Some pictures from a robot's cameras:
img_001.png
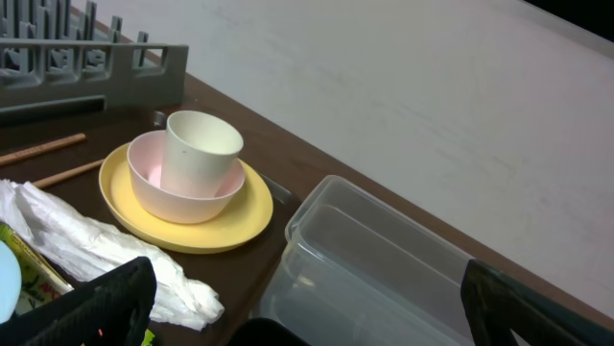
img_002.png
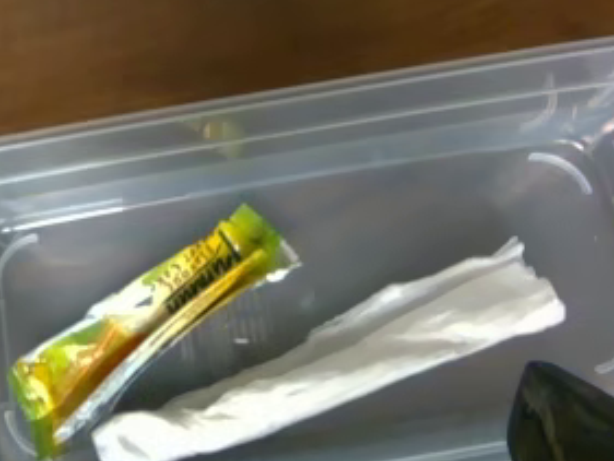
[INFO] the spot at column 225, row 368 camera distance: 31.9 cm.
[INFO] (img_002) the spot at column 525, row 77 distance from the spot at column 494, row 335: 10.5 cm.
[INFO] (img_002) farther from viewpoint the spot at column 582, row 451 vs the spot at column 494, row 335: The spot at column 494, row 335.
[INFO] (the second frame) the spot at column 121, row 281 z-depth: 31.8 cm.
